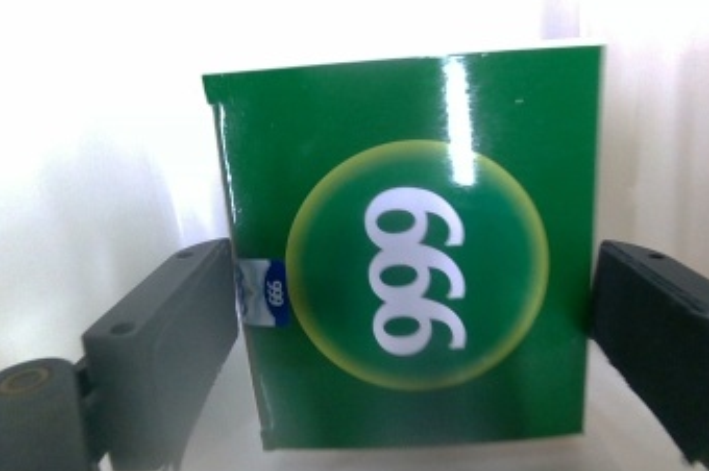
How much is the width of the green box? 6.3 centimeters
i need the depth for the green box 7.6 centimeters
